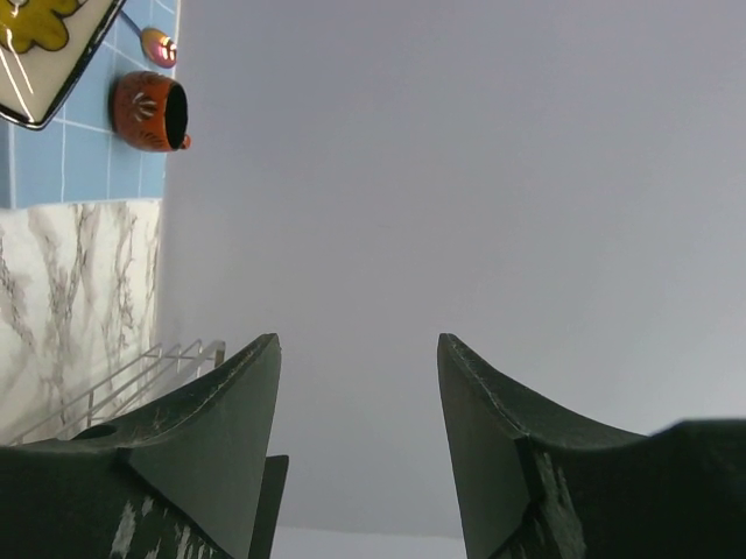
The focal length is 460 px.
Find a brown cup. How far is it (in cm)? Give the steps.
Pixel: (148, 101)
Opposite edges: (151, 72), (151, 150)
Size in pixels = 150 − 72 = 78 px
True size ≈ 7.8 cm
Depth = focal length × true size / size in pixels = 460 × 7.8 / 78 = 46.0 cm
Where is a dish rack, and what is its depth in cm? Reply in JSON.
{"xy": [159, 372], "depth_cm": 70.6}
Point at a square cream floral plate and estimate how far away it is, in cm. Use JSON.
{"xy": [50, 37], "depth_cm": 23.1}
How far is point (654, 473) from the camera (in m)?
0.038
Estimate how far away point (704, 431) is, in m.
0.033
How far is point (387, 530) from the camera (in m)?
0.789
